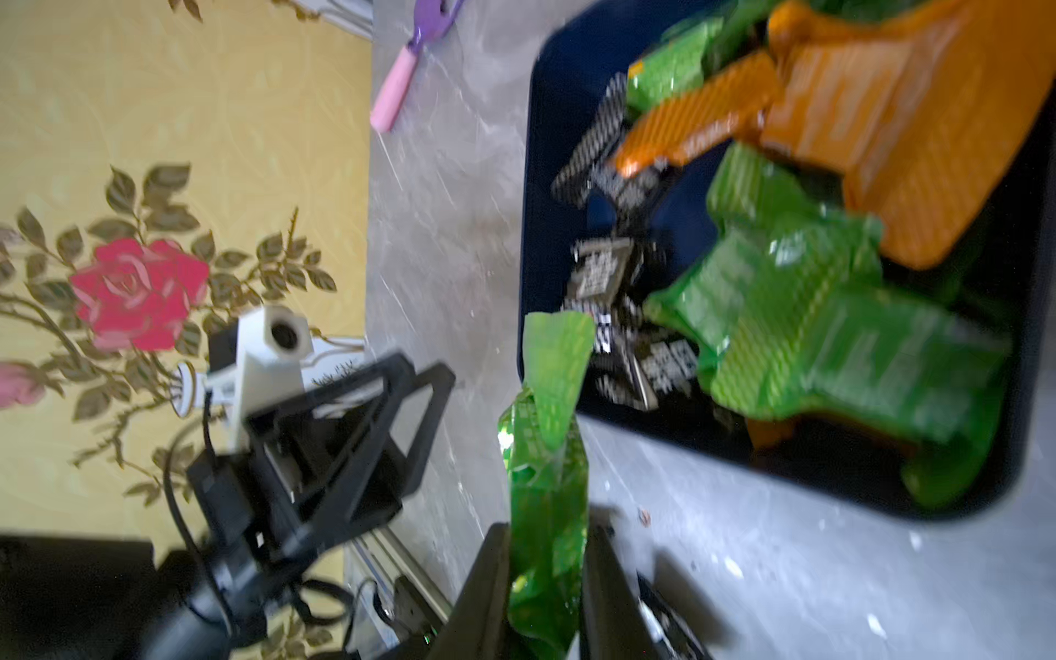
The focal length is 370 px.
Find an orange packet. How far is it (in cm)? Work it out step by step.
Pixel: (709, 115)
Edges: (683, 94), (712, 147)
Apparent size = sqrt((712 - 683)^2 + (147 - 94)^2) = 60 px
True size: about 2.5 cm
Distance from the camera = focal length * true size / apparent size = 370 * 2.5 / 60 = 15.4 cm
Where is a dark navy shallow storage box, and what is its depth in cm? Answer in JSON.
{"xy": [826, 459], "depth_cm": 14.4}
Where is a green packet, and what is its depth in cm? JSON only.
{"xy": [665, 74], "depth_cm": 17.0}
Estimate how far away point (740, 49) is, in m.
0.158
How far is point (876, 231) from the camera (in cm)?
11.3
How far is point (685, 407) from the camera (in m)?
0.178
